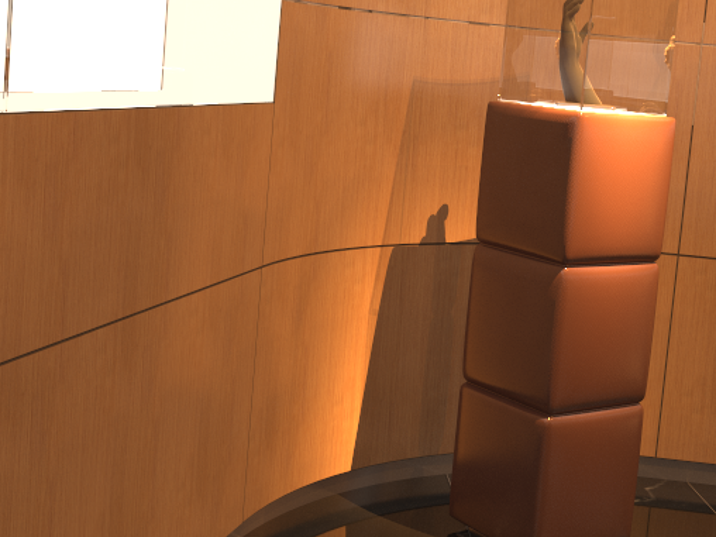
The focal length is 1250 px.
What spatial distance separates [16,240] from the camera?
102 inches

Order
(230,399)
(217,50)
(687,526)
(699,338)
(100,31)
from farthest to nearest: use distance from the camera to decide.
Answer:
(699,338) → (687,526) → (230,399) → (217,50) → (100,31)

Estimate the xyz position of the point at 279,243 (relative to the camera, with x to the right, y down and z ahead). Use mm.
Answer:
(-251, -83, 4026)

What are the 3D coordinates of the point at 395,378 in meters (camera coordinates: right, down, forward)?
(0.14, 0.41, 4.70)

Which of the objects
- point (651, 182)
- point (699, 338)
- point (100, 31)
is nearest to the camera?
point (100, 31)

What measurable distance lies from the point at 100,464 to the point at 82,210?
0.66 meters

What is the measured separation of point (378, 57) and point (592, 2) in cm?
84

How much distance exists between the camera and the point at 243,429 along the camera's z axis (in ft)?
13.0

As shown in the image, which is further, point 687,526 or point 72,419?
point 687,526

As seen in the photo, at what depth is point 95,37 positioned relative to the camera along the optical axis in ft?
9.07

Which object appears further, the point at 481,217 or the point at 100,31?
the point at 481,217

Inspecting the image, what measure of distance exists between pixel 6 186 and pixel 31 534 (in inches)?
31.7

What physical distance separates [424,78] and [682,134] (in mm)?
1096

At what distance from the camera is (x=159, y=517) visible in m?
3.45

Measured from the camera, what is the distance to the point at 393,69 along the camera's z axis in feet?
14.5

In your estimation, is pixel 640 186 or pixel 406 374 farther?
pixel 406 374

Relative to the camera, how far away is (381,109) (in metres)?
4.40

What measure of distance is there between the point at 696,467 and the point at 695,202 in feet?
3.58

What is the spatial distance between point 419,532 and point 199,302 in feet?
4.48

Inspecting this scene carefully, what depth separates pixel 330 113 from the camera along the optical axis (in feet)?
13.7

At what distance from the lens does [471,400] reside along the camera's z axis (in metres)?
4.30

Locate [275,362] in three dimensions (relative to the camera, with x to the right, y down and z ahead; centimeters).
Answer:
(-27, 31, 413)

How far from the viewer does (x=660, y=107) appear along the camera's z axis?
161 inches
